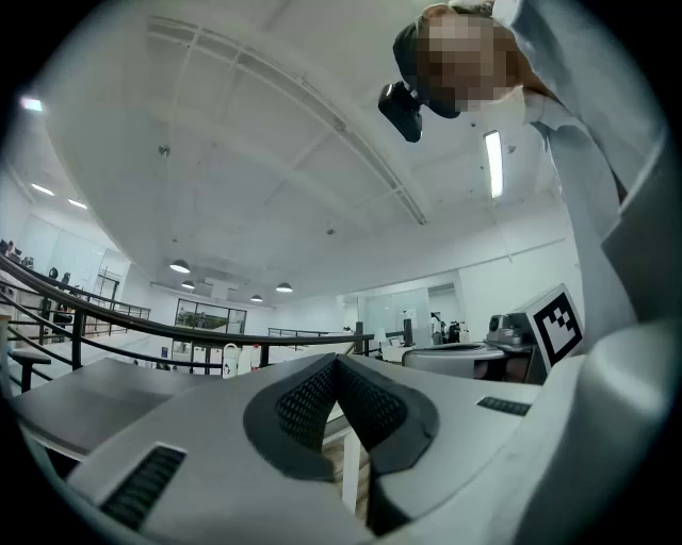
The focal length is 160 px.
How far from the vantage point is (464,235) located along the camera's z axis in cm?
285.5

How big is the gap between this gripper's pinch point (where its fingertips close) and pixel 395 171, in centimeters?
280.0

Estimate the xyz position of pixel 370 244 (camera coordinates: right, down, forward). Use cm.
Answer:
(78.1, -73.4, 426.5)

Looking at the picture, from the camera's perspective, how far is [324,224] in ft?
12.688

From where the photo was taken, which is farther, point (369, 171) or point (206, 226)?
point (206, 226)

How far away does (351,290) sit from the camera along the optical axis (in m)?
4.407

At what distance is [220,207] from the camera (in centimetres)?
302.2

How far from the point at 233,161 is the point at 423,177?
10.741 feet

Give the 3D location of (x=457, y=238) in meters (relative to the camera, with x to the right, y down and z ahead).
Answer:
(2.456, -0.687, 2.935)

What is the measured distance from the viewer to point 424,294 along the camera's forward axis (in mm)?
4872

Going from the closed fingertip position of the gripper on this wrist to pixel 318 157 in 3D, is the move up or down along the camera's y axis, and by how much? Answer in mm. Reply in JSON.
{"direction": "up", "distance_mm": 1860}

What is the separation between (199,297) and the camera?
479.8cm

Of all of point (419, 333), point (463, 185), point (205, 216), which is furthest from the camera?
point (419, 333)

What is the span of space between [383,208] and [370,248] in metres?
1.226

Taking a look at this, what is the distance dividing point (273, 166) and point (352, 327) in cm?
538.3

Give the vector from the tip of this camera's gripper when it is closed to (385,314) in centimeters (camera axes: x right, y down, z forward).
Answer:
(154.8, 148.5, 538.6)

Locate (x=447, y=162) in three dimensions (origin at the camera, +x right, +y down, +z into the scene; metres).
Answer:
(1.711, -1.773, 2.031)

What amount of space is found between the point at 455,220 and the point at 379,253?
194.8 centimetres

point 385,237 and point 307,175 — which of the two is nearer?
point 307,175

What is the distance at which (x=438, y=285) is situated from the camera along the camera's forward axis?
4.868m

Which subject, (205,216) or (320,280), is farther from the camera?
(320,280)

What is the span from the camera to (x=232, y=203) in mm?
3022

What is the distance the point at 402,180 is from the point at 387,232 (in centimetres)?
174.3

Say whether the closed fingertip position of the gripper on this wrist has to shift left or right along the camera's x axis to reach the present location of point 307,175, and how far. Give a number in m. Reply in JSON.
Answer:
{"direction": "left", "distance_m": 0.605}

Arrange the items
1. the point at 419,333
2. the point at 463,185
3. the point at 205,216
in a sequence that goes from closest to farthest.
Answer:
the point at 463,185 → the point at 205,216 → the point at 419,333

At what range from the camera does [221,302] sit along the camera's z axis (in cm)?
532.9

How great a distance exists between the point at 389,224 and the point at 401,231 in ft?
1.140
